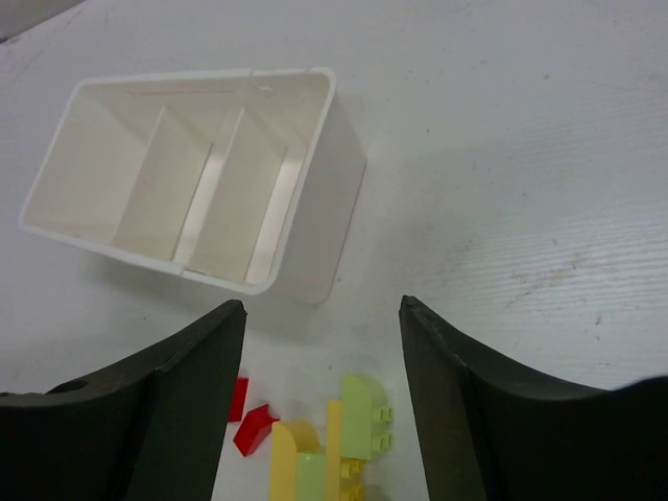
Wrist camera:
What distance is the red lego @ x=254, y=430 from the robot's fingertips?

17.6 centimetres

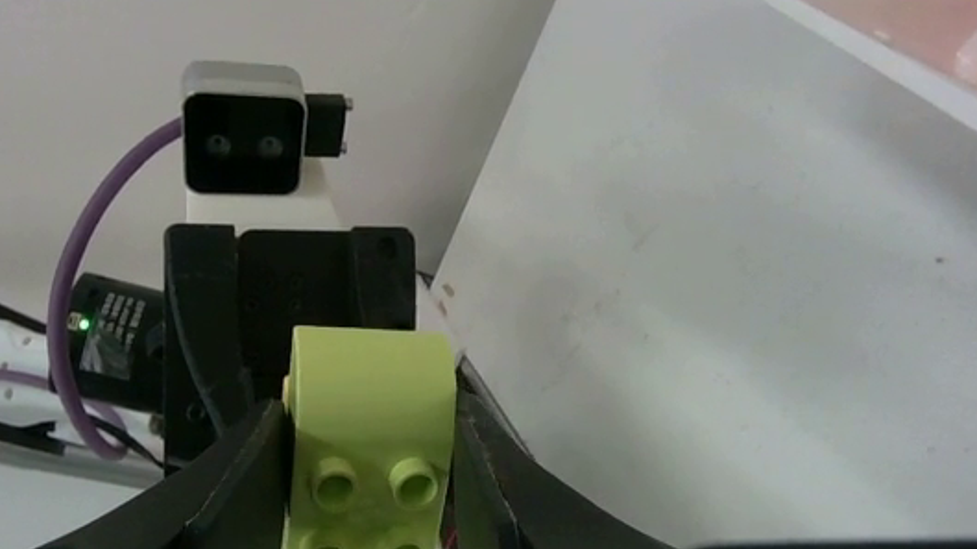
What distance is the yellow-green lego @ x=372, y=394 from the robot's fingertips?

1.2 centimetres

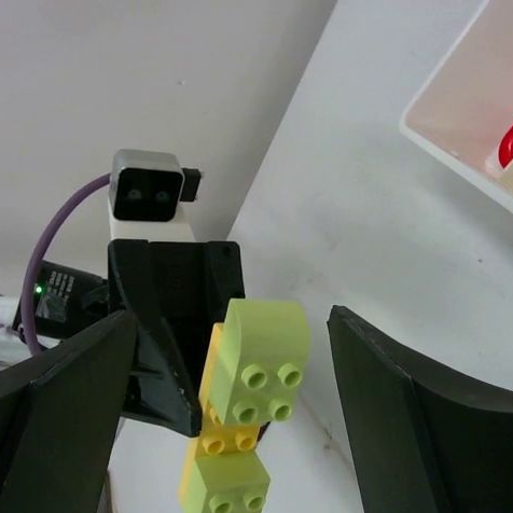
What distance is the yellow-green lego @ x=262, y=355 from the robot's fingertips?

2.3 centimetres

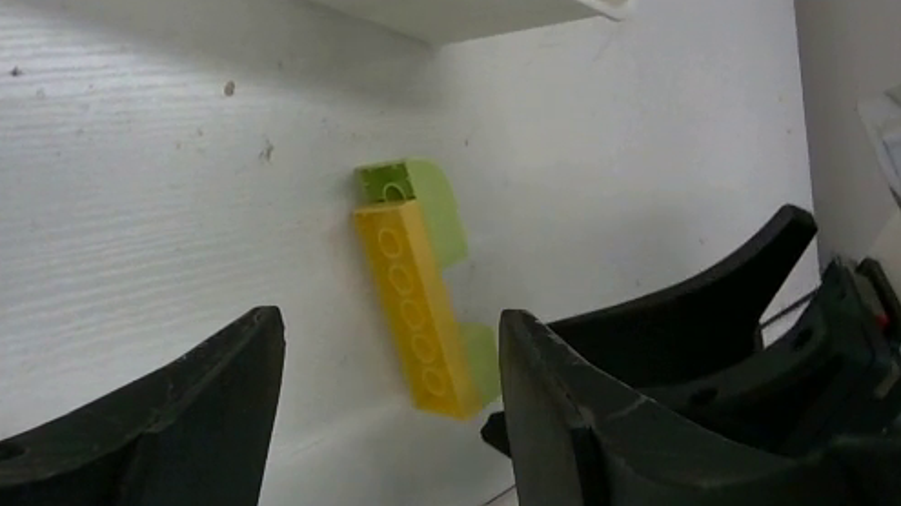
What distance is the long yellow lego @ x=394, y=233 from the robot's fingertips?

13.6 centimetres

